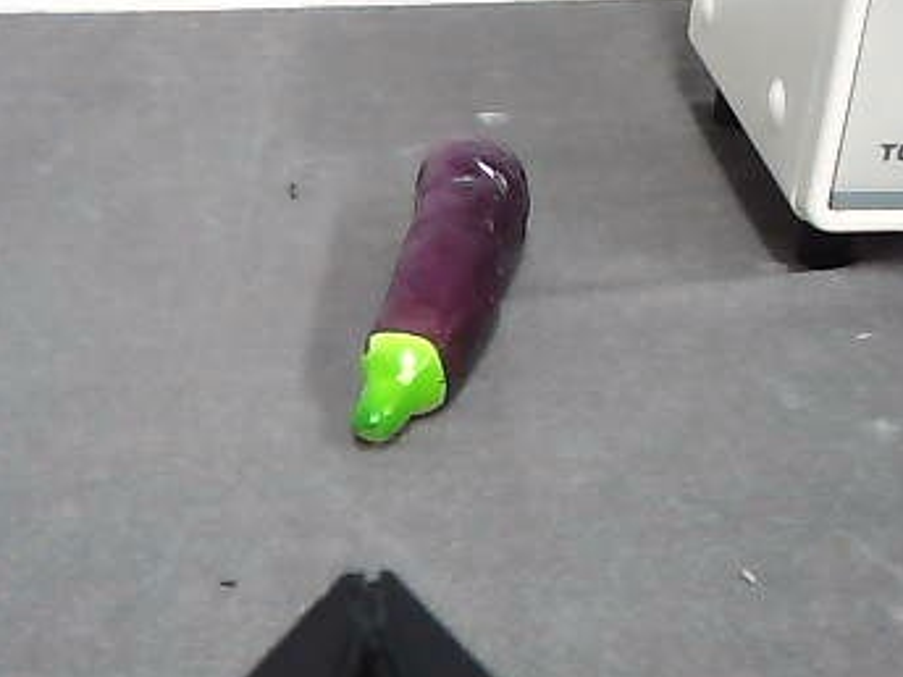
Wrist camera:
1. What's the distance from my viewpoint to the eggplant at (450, 274)? (in cm)
38.7
2. Before the grasp: does the eggplant at (450, 274) fit within a 7 cm grip aperture?
yes
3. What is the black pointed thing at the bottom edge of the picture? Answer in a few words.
Gripper fingers
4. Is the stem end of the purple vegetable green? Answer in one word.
Yes
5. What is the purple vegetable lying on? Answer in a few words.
A flat grey surface
